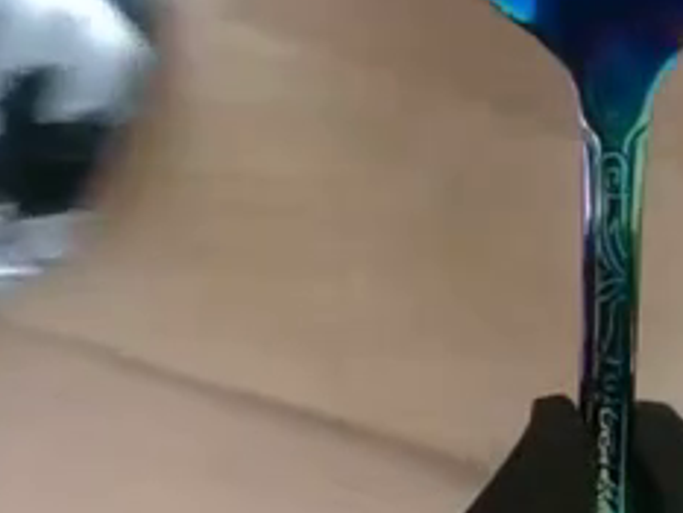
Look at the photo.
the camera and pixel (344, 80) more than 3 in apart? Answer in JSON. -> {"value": true}
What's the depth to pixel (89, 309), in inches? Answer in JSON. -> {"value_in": 5.4}
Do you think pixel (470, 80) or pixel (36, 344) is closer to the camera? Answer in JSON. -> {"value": "pixel (470, 80)"}
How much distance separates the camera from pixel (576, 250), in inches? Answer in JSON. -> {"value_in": 4.8}
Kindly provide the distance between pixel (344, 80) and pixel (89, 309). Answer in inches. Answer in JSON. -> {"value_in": 1.9}
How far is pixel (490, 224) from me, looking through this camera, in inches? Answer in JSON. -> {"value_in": 4.9}
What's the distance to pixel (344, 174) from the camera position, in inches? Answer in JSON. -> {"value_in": 5.0}
